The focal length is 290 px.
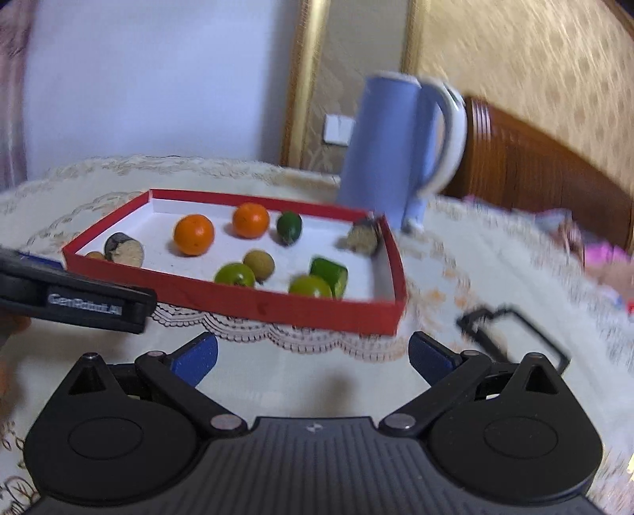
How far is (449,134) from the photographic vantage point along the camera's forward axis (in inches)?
12.30

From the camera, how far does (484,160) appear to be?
878mm

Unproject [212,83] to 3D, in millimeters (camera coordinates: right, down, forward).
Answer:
(-372, -668, 889)

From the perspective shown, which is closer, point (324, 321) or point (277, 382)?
point (277, 382)

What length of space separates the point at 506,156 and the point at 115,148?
1.528 meters

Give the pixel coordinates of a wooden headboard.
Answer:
[547,166]

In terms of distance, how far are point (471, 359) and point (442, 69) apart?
110.6 cm

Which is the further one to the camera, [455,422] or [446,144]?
[446,144]

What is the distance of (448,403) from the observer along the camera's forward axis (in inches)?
2.38

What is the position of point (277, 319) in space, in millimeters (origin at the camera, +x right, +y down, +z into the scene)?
(-27, 39, 212)

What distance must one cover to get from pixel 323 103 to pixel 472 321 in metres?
0.823

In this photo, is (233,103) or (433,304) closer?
(433,304)

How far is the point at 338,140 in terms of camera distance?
86.6 cm

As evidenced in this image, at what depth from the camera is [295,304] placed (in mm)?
205

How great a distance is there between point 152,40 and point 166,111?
0.322 m

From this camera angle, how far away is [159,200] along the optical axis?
1.175 feet

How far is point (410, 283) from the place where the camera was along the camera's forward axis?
0.294 meters

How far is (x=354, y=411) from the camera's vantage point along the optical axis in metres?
0.165
